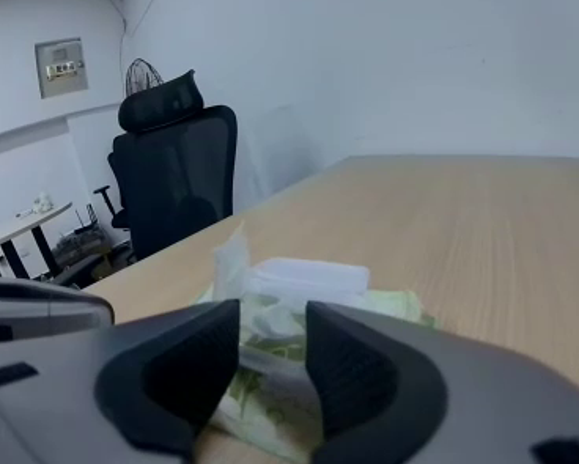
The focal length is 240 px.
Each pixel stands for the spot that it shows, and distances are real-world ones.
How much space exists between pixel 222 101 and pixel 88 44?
6.156 ft

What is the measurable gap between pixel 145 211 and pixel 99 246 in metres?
1.655

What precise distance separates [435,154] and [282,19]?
745mm

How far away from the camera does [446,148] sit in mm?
588

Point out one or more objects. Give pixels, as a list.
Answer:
- pack [260, 392]

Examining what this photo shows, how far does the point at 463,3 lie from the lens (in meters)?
0.354

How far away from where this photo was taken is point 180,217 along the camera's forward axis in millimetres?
758

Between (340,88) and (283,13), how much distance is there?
0.392 m

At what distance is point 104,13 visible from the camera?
52.48 inches

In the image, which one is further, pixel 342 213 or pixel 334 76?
pixel 334 76

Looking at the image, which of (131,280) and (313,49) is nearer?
(131,280)

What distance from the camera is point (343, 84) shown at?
2.255 feet

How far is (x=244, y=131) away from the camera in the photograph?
1106mm

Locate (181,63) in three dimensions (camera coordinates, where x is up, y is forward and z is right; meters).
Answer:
(1.051, 1.188, -0.695)

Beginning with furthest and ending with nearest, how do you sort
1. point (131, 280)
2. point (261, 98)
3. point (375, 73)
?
point (261, 98) > point (375, 73) > point (131, 280)

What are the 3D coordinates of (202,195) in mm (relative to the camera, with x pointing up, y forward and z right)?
(112, 732, -283)

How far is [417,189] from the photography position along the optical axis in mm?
407

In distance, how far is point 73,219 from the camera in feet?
5.866
